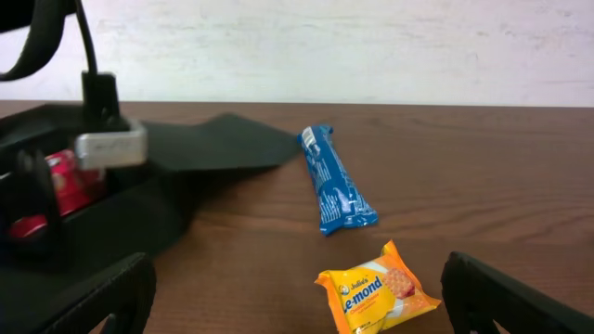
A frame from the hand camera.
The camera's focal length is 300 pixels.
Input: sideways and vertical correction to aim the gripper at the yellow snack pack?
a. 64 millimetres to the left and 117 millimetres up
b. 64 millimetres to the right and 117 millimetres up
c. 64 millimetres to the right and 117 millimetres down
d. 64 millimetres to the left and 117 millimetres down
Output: c
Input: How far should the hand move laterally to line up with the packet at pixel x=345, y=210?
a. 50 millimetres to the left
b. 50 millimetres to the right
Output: b
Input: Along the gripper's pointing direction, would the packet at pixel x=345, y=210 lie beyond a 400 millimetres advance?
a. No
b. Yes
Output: a
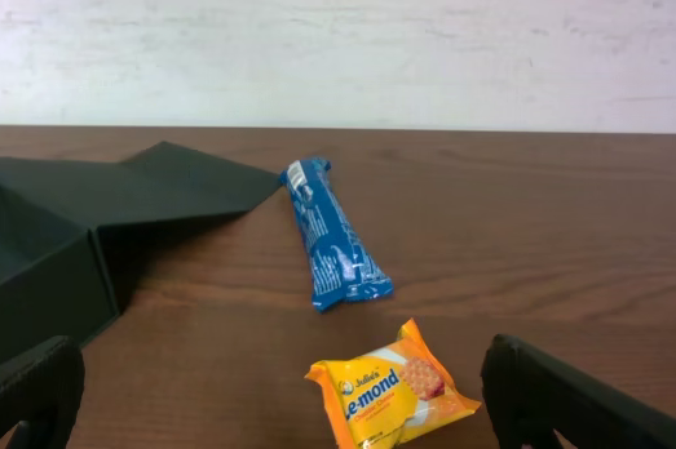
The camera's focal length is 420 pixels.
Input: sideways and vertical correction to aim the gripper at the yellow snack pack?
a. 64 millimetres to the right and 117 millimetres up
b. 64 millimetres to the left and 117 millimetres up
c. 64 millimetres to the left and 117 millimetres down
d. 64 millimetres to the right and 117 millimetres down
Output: d
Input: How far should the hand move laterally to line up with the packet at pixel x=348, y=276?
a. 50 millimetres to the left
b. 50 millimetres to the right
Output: b
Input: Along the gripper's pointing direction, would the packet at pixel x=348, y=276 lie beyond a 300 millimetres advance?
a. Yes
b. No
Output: b
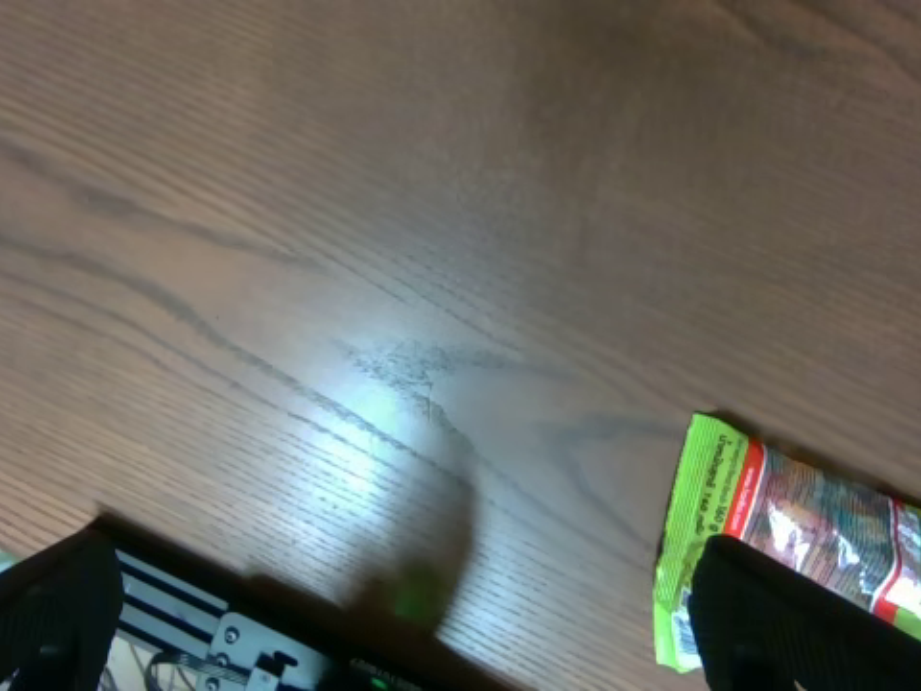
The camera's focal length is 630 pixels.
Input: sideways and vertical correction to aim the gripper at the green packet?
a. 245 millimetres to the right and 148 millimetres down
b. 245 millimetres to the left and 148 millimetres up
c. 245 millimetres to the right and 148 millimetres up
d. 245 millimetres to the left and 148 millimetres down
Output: a
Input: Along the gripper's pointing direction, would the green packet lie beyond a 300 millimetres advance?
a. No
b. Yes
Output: a
